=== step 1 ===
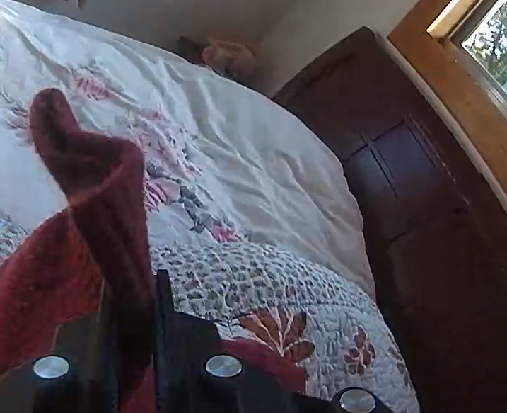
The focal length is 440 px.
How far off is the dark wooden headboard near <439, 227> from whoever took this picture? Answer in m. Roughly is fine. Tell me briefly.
Maybe 1.2 meters.
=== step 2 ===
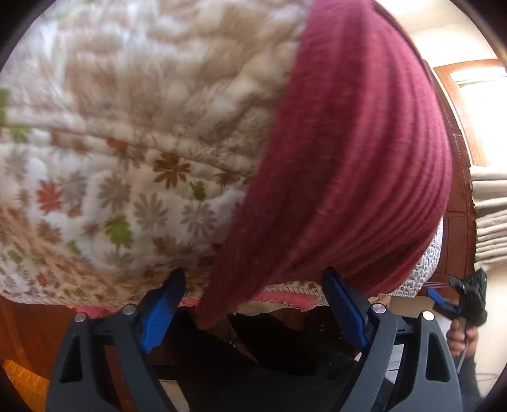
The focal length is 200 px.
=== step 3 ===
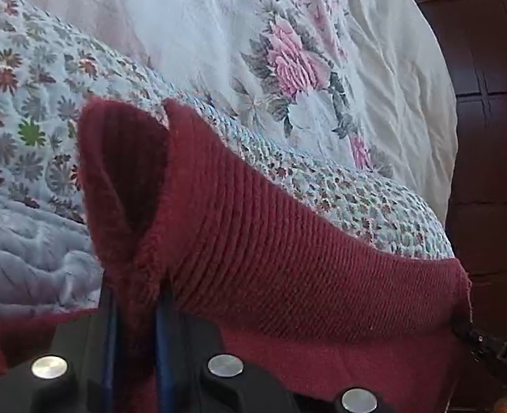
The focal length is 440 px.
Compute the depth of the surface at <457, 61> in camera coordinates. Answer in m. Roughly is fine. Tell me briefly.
Roughly 1.3 meters.
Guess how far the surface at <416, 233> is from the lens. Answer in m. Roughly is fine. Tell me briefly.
0.5 meters from the camera.
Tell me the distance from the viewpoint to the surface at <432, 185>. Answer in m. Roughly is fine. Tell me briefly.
I'd say 1.0 meters.
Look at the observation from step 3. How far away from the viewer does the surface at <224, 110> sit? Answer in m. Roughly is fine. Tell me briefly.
0.5 meters from the camera.
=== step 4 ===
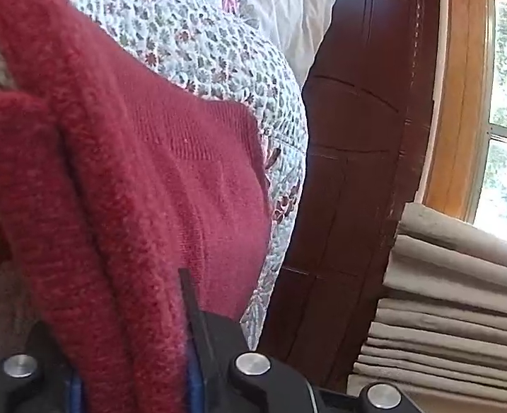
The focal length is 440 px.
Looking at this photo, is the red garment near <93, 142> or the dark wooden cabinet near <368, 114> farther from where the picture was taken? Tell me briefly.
That's the dark wooden cabinet.
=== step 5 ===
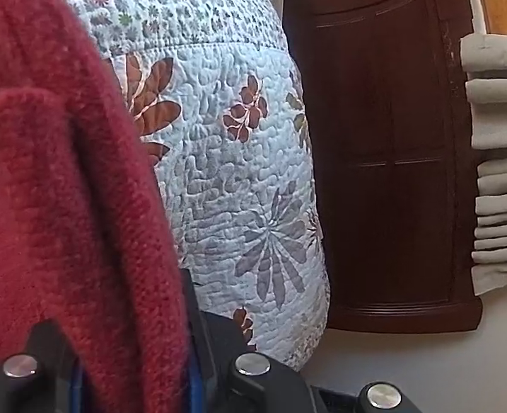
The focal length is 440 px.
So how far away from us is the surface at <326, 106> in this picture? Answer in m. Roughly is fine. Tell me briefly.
The depth is 1.0 meters.
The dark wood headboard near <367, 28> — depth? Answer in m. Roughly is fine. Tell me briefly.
Approximately 0.9 meters.
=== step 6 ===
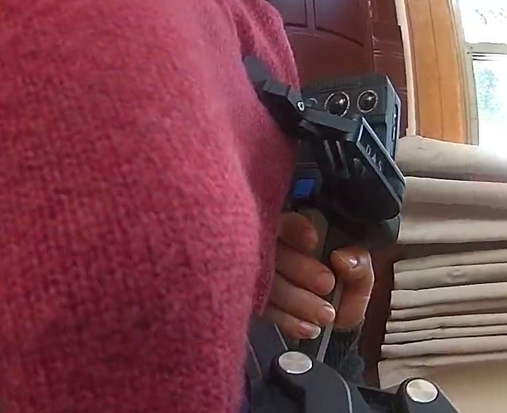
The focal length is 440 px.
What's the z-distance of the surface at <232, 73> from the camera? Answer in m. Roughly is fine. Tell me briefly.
It's roughly 0.2 meters from the lens.
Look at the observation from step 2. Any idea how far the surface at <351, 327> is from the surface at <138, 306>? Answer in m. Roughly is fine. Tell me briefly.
Around 0.1 meters, point to point.
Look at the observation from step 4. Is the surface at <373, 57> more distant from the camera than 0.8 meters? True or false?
true
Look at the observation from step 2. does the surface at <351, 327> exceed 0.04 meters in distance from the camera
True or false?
true
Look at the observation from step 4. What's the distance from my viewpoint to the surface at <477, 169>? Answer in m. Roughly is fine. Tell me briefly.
1.3 meters or so.
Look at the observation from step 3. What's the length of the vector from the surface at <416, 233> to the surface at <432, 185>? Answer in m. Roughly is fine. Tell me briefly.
About 0.6 meters, straight-line.
